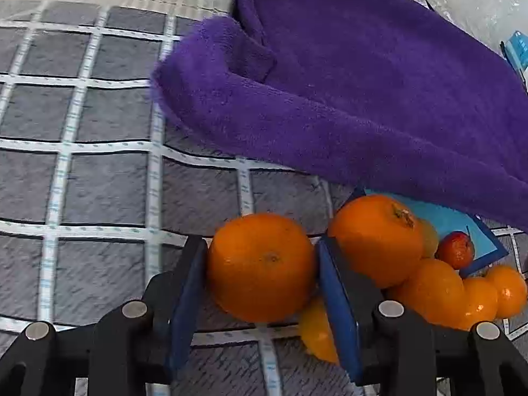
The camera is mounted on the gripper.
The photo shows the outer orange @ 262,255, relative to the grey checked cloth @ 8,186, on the right.
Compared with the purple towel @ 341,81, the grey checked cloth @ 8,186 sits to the left in the photo.
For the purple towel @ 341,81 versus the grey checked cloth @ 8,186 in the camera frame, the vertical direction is up.
